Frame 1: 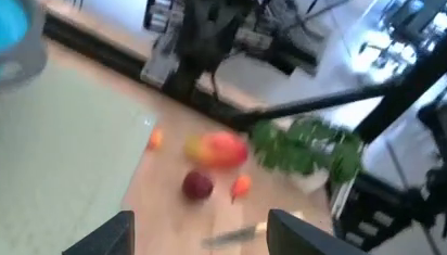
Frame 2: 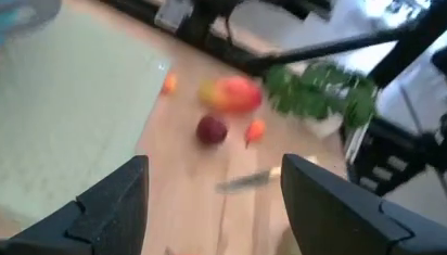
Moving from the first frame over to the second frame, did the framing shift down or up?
down
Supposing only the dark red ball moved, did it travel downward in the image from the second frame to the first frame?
yes
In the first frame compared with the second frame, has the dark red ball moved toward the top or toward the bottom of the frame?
toward the bottom
